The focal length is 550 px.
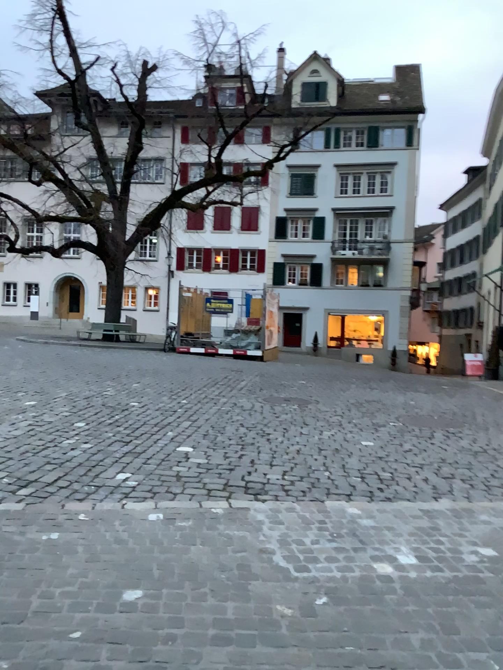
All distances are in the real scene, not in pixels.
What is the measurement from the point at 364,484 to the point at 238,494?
42.5 inches

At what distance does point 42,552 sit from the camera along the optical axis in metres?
2.97

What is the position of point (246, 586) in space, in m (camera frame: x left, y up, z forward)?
(0.02, -1.26, 2.69)

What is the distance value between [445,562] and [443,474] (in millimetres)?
1802

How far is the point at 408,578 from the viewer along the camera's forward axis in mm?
2912

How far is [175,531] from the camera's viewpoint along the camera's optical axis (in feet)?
11.0

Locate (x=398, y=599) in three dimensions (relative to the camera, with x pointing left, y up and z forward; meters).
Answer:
(-0.72, -1.32, 2.69)

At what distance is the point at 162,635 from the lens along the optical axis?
2.27m

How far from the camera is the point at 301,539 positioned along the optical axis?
3346mm

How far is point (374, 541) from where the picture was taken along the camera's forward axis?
338 cm

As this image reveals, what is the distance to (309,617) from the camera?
2465mm

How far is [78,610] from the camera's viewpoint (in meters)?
2.40

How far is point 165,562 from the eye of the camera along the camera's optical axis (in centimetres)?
291

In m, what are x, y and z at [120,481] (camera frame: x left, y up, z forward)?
(1.02, -1.21, 4.34)
